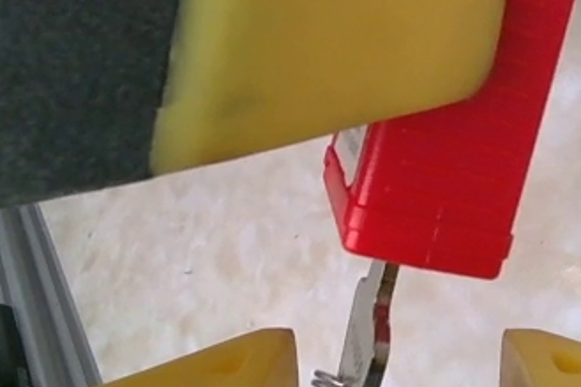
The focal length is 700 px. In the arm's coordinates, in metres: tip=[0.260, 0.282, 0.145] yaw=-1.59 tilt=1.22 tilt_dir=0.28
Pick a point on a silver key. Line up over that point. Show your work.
Silver key: pixel (364, 368)
Where the gripper would land: (400, 363)
Gap right in the picture ≈ -0.007 m
Gap up in the picture ≈ 0.001 m
Picture right, in the arm's axes = (cos(yaw), sin(yaw)) = (cos(-1.59), sin(-1.59)) = (-0.019, -1.000)
Picture up, in the arm's axes = (-sin(yaw), cos(yaw)) = (1.000, -0.019)
Move = gap right * picture right + gap up * picture up = -0.007 * (-0.019, -1.000) + 0.001 * (1.000, -0.019) = (0.001, 0.007) m
Target = tip + move = (0.260, 0.282) + (0.001, 0.007) = (0.261, 0.289) m
Length of the move = sqrt(0.001^2 + 0.007^2) = 0.007 m
Already lined up (within 0.02 m)? 0.007 < 0.02, so yes
